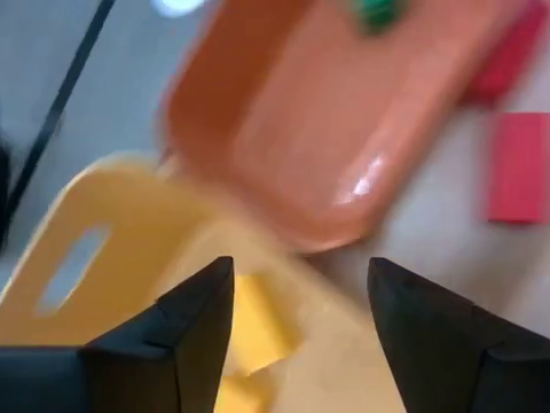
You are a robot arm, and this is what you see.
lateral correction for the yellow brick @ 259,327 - left
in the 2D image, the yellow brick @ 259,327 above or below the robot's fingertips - below
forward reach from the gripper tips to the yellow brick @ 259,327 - 10.2 cm
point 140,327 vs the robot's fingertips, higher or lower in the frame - lower
